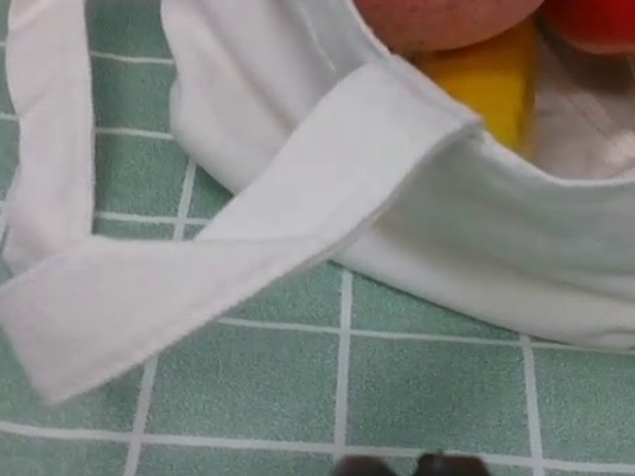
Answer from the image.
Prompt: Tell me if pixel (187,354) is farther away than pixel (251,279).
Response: Yes.

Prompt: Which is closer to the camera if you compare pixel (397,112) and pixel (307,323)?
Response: Closer: pixel (397,112)

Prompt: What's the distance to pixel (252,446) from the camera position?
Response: Looks like 12 in.

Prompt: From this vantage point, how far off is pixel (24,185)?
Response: Somewhere near 14 in.

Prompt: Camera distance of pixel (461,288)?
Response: I'd estimate 12 in.

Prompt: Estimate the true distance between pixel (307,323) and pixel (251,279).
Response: ~4 in

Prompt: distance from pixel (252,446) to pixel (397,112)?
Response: Just about 4 in.

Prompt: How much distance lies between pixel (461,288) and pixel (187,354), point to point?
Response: About 3 in apart.

